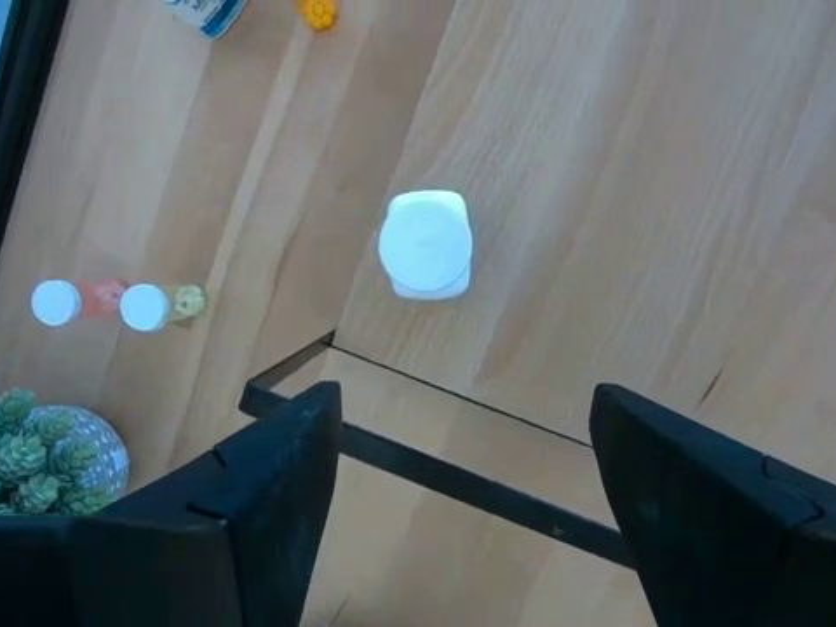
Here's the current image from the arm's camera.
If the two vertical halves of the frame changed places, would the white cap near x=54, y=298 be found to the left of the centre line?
no
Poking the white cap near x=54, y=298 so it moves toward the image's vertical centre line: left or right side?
left
